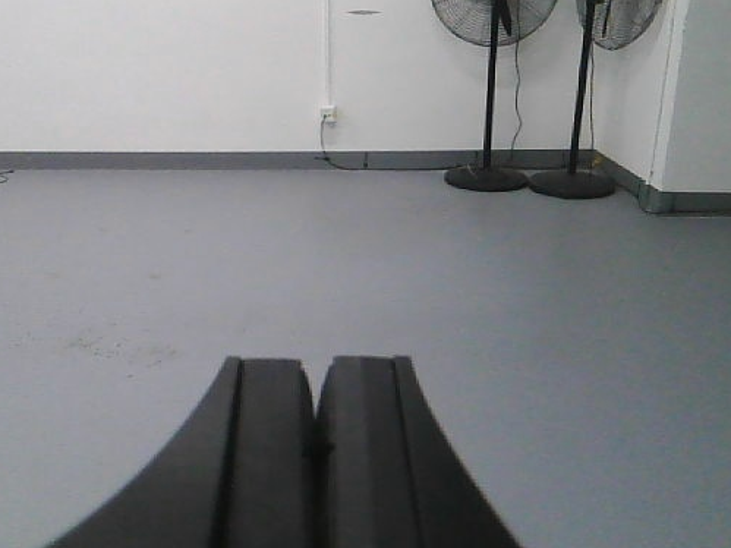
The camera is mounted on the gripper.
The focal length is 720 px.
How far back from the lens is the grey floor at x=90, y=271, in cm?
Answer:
252.5 cm.
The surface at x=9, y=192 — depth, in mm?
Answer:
3432 mm.
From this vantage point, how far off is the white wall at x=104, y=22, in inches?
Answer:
139.9 in.
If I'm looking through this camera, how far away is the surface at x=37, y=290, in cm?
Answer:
237.1 cm.
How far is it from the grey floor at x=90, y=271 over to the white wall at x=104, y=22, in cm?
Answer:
166.8 cm.
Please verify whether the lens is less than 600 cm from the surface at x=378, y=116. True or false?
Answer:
True.
